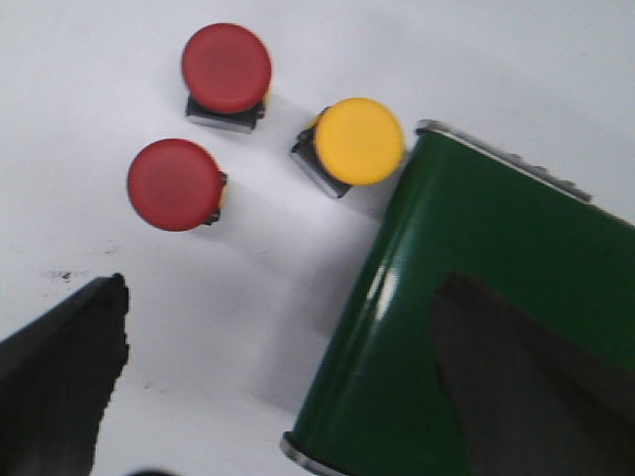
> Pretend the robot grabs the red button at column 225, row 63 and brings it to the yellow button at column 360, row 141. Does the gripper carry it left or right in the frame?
right
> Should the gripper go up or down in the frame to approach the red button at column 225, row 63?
up
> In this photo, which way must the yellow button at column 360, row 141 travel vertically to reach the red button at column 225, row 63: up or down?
up
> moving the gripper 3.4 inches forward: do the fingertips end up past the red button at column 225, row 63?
No
